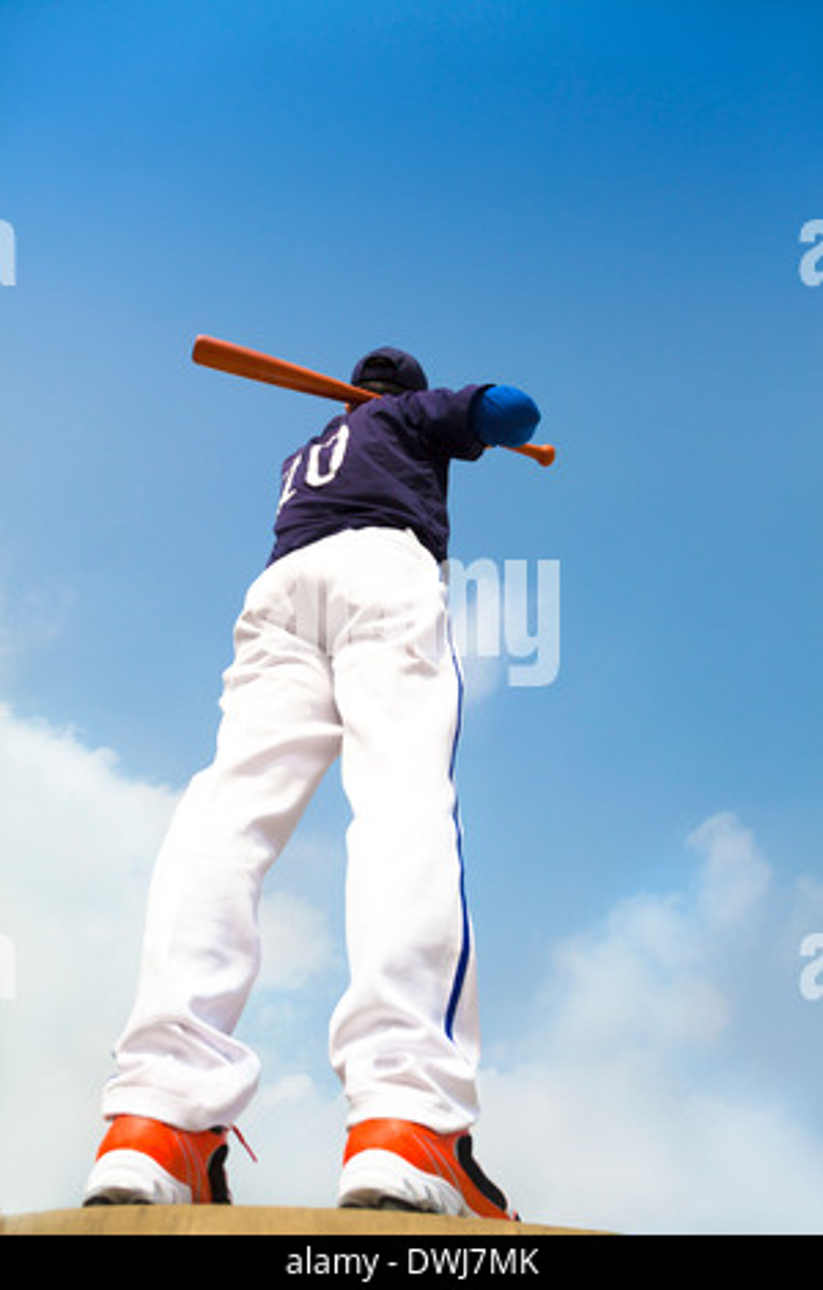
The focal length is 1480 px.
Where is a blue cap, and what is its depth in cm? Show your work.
Location: (388, 371)
Edges: (355, 369), (423, 374)
Apparent size = √((423 − 355)² + (374 − 369)²) = 68 px
Real size ≈ 15.8 cm
Distance = focal length × real size / apparent size = 1480 × 15.8 / 68 = 343.9 cm
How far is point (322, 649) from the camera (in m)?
2.759
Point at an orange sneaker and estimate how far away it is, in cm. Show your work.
Location: (418, 1173)
Edges: (347, 1154), (514, 1211)
Apparent size = √((514 − 347)² + (1211 − 1154)²) = 176 px
Real size ≈ 25.2 cm
Distance = focal length × real size / apparent size = 1480 × 25.2 / 176 = 211.9 cm
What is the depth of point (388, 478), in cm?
290.9
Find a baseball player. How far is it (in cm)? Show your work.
Location: (407, 827)
Edges: (226, 1198), (407, 358)
Apparent size = √((407 − 226)² + (1198 − 358)²) = 859 px
Real size ≈ 144.2 cm
Distance = focal length × real size / apparent size = 1480 × 144.2 / 859 = 248.4 cm
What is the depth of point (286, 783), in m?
2.615
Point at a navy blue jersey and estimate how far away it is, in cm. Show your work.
Location: (379, 470)
Edges: (275, 528), (486, 388)
Apparent size = √((486 − 275)² + (528 − 388)²) = 253 px
Real size ≈ 50.7 cm
Distance = focal length × real size / apparent size = 1480 × 50.7 / 253 = 296.6 cm
